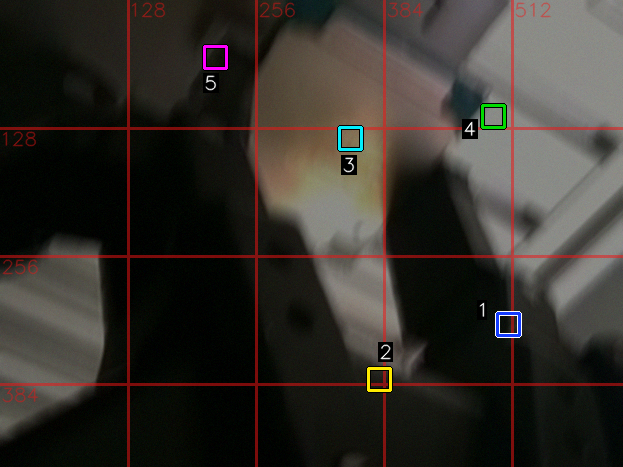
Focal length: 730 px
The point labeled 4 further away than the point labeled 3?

Yes

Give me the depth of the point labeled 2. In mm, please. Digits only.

87

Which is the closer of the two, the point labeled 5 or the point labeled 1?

point labeled 1

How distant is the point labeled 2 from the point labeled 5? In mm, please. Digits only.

77

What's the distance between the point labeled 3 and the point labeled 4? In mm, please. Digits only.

122

